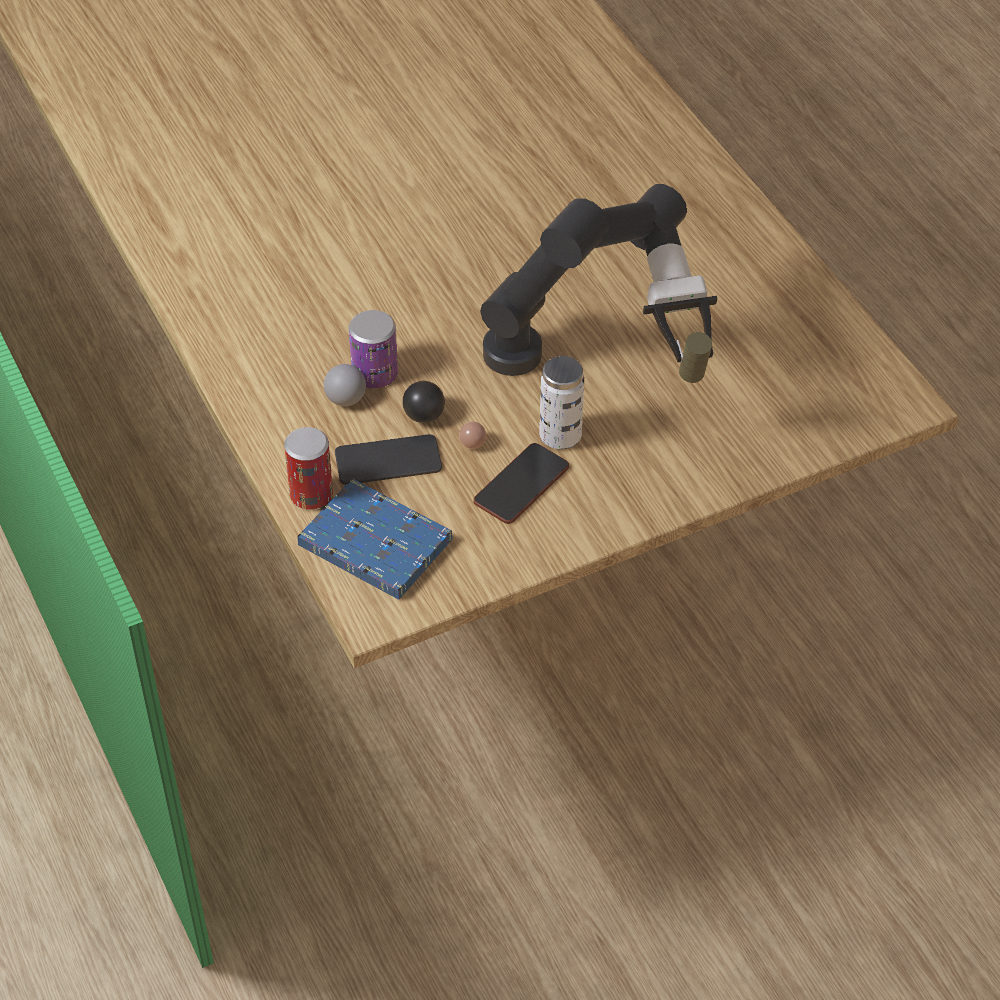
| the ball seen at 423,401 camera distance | 10.7 ft |
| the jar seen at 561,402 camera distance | 10.5 ft |
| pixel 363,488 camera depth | 10.5 ft |
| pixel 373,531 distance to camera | 10.3 ft |
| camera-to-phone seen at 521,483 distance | 10.6 ft |
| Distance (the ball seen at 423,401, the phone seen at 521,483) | 0.7 ft |
